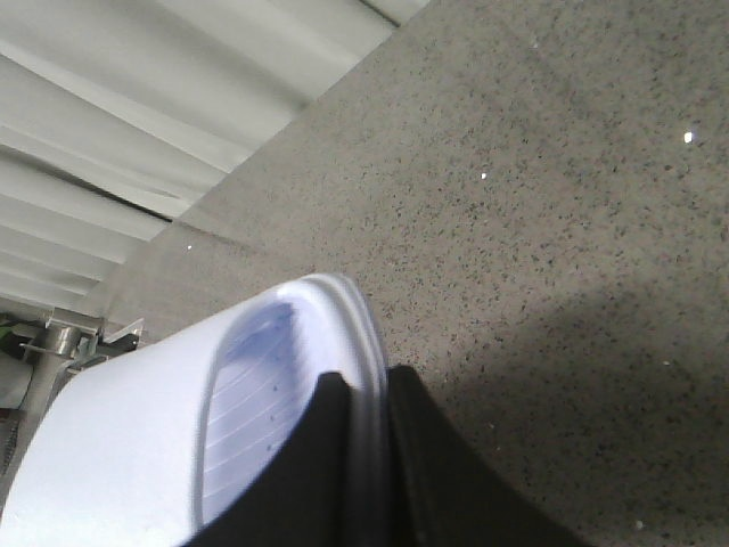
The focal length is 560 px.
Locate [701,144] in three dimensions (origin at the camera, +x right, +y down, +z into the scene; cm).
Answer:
(15.6, -5.5, 26.3)

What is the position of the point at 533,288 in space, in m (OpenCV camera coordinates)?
(0.091, 0.015, 0.309)

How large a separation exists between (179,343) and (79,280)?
128.3cm

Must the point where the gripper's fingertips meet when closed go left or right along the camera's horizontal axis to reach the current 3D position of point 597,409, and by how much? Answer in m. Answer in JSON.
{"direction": "right", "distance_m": 0.103}

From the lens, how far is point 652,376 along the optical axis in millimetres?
241

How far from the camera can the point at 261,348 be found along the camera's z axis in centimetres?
17.1

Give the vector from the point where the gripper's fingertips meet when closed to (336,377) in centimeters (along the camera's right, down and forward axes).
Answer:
(-0.7, -0.9, -1.0)

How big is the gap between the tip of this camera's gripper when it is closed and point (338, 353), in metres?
0.014

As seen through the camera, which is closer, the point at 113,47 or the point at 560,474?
the point at 560,474

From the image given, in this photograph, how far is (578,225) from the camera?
30.1 cm

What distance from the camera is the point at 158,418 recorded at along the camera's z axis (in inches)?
6.18

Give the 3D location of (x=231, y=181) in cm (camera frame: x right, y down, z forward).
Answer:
(-19.8, -11.6, 80.6)

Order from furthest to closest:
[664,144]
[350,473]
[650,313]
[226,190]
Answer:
1. [226,190]
2. [664,144]
3. [650,313]
4. [350,473]

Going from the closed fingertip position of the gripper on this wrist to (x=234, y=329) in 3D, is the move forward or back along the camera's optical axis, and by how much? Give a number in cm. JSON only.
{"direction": "forward", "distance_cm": 5.1}

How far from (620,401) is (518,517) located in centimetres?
20.9

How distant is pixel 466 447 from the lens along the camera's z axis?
8.3cm

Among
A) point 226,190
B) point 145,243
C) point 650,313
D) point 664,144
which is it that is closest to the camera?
point 650,313

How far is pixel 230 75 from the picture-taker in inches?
25.93

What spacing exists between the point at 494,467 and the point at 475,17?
1.135 ft

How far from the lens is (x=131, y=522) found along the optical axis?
14.1 cm

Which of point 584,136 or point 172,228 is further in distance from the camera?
point 172,228

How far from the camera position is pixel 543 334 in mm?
293

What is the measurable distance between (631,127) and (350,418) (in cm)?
26.7

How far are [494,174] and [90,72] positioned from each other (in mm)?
502

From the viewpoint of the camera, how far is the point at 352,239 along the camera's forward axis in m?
0.481

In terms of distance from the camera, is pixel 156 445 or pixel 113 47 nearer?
pixel 156 445

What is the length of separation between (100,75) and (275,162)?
214 millimetres
